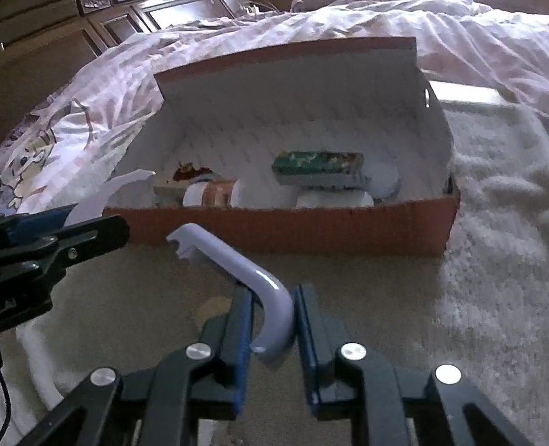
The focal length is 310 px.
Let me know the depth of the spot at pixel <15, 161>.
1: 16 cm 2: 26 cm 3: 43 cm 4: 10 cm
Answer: 3
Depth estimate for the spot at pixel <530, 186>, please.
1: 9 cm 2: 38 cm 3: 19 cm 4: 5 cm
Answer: 3
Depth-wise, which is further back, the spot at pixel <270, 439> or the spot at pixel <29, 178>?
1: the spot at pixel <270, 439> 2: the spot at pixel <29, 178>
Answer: 2
